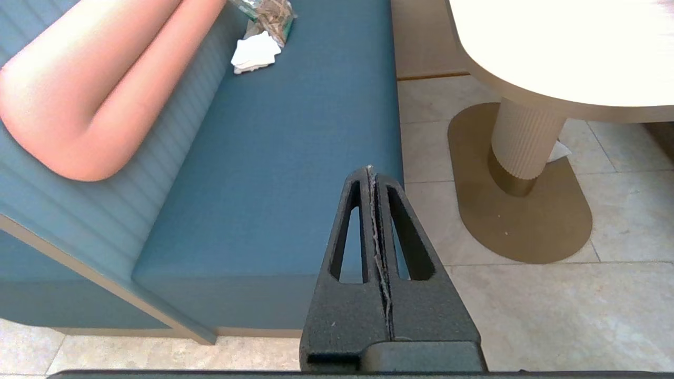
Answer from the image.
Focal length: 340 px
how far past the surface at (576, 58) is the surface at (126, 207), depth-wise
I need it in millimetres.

Relative to the camera, the surface at (126, 207) is deeper than the surface at (576, 58) by 221 mm.

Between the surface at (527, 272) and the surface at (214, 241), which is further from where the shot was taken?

Between the surface at (214, 241) and the surface at (527, 272), the greater distance from the camera belongs to the surface at (527, 272).

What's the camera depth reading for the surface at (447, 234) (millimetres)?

The surface at (447, 234) is at a depth of 1065 mm.

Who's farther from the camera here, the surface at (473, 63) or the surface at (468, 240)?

In this photo, of the surface at (473, 63) and the surface at (468, 240), the more distant one is the surface at (468, 240).

